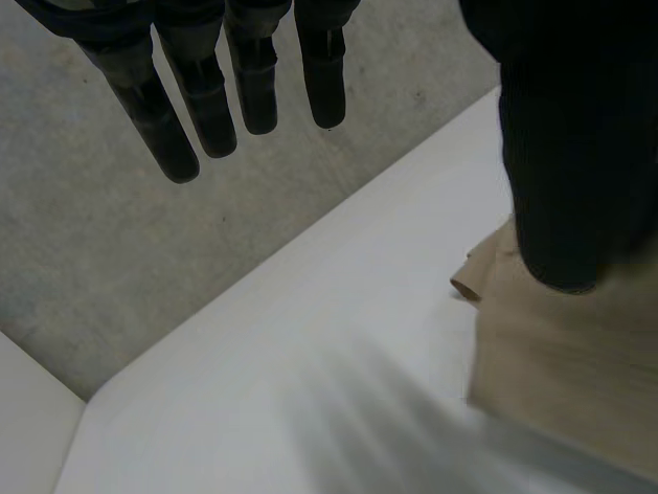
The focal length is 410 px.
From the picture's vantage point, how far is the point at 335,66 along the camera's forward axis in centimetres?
14.0

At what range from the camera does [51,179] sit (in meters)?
0.590

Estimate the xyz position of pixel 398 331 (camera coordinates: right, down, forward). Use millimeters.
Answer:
(60, 73, 355)

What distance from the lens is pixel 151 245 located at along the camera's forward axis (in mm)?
655

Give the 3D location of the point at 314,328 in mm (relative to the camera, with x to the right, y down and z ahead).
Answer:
(-15, 86, 436)

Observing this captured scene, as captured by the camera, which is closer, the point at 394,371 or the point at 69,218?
the point at 394,371

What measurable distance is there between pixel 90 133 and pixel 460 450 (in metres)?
0.624

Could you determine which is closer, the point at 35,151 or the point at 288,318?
the point at 288,318

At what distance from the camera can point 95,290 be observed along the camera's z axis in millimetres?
640

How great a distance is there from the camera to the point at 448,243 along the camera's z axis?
0.424m

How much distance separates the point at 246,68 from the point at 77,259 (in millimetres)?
607

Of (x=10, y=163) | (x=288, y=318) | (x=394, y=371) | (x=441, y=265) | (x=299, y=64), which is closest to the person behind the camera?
(x=394, y=371)

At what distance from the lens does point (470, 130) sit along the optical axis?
0.676 metres

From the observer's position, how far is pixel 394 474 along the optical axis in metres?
0.244

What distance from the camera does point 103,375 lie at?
26.22 inches

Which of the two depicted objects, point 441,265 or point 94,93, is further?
point 94,93

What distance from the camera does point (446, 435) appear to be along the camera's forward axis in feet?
0.810

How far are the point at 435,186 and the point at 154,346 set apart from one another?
1.676ft

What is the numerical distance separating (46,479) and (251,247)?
41.0 centimetres

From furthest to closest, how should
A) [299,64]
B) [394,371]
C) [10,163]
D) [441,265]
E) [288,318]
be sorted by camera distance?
[299,64]
[10,163]
[288,318]
[441,265]
[394,371]

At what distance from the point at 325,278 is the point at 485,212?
0.205 meters

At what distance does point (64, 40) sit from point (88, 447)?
541 millimetres

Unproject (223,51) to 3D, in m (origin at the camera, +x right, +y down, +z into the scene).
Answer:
(-0.163, -0.301, 0.633)
